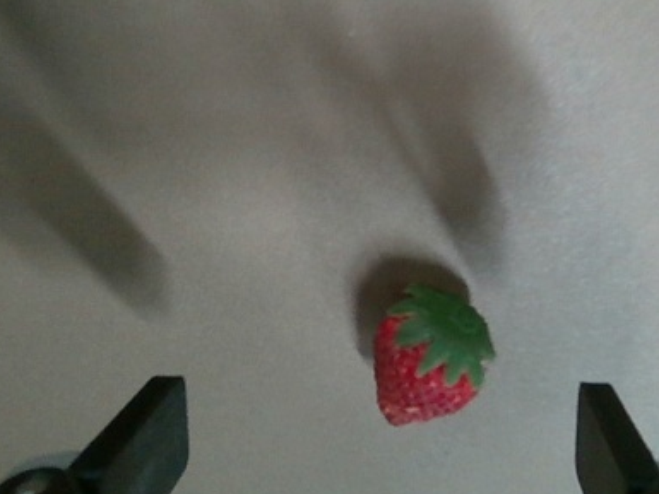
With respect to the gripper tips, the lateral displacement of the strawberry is 1.2 cm right.
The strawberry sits 16.1 cm from the camera.
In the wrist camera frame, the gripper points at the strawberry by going up.
